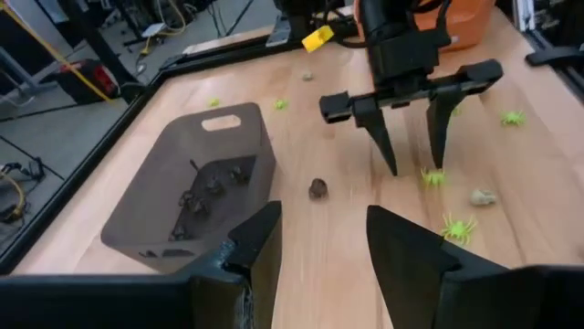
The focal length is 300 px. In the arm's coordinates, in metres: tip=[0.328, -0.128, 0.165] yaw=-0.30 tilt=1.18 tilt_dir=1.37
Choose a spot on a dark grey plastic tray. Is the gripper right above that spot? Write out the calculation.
Dark grey plastic tray: at (164, 191)
Going straight down, the gripper lands: below the picture
Error right in the picture ≈ -0.212 m
Error up in the picture ≈ 0.180 m
Picture right, in the arm's axes = (cos(yaw), sin(yaw)) = (cos(-0.30), sin(-0.30)) = (0.955, -0.296)
Picture up, in the arm's axes = (-sin(yaw), cos(yaw)) = (0.296, 0.955)
Move = error right · picture right + error up · picture up = -0.212 · (0.955, -0.296) + 0.180 · (0.296, 0.955) = (-0.149, 0.235) m
Target = tip + move = (0.328, -0.128) + (-0.149, 0.235) = (0.179, 0.107) m
Distance to move = √((-0.149)² + 0.235²) = 0.278 m
Lined up (within 0.02 m)? 0.278 ≥ 0.02, so no
